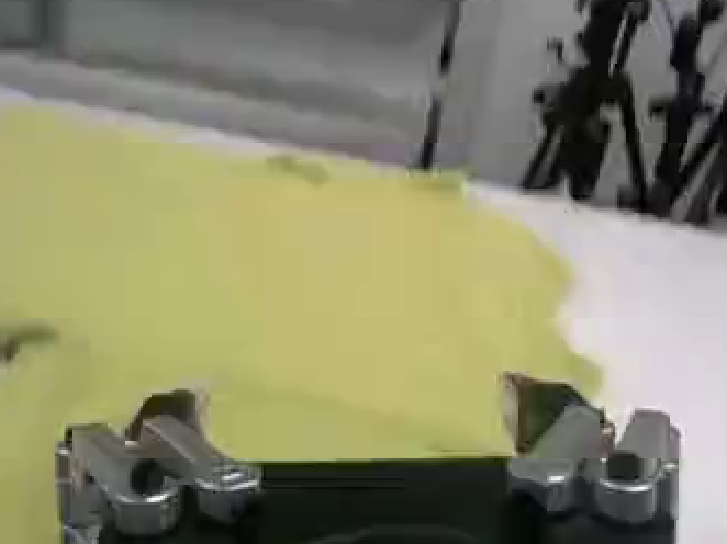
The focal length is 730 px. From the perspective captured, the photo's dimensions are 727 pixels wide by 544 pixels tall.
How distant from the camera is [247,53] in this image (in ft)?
4.07

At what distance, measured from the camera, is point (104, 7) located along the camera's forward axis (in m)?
1.29

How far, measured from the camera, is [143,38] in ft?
4.26

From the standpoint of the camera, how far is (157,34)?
128.9cm

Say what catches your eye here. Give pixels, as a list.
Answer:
- shirt [181, 242]
